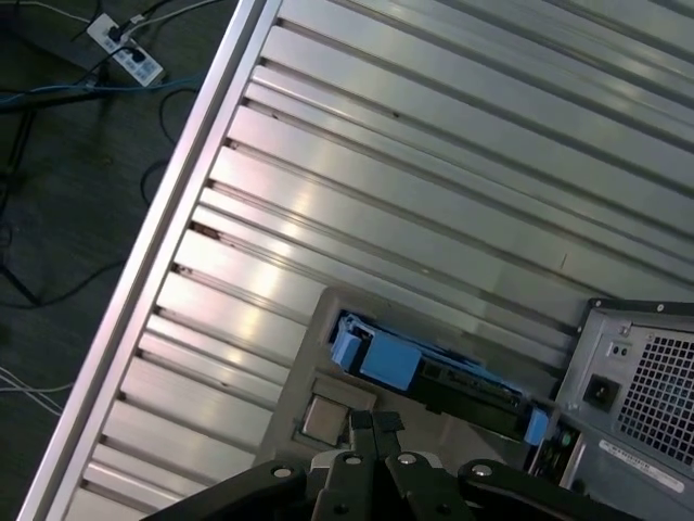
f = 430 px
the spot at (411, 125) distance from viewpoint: 39.1 cm
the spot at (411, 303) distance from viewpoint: 38.1 cm
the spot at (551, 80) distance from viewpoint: 39.5 cm
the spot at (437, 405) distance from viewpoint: 22.2 cm
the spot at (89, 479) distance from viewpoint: 36.6 cm
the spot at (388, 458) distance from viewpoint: 12.0 cm
